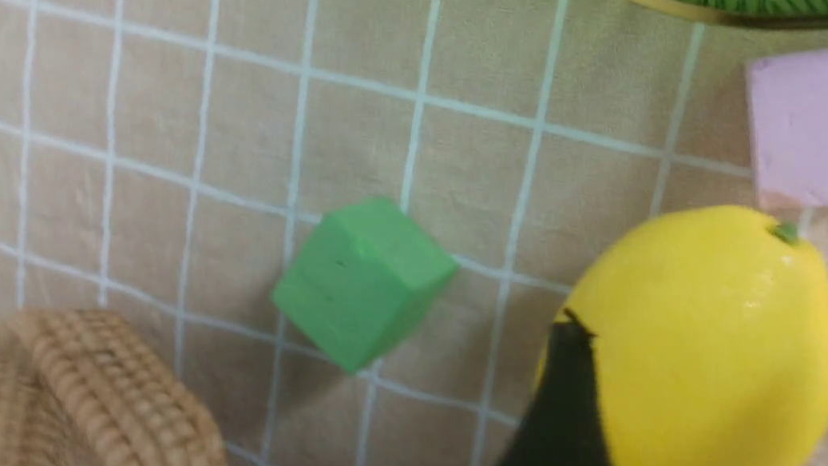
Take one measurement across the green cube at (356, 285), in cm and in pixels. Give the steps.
Actual size ≈ 4.7 cm
Endpoints: (307, 338), (416, 223)
Size in pixels = √((416 - 307)² + (338 - 223)²) = 158 px
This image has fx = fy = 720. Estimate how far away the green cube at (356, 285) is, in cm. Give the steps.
Distance from the camera = focal length × actual size / size in pixels = 720 × 4.7 / 158 = 21.4 cm
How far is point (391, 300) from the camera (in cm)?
20.3
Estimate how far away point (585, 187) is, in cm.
21.5
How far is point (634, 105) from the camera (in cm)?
20.7
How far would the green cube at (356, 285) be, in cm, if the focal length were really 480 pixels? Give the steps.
Distance from the camera = focal length × actual size / size in pixels = 480 × 4.7 / 158 = 14.3 cm
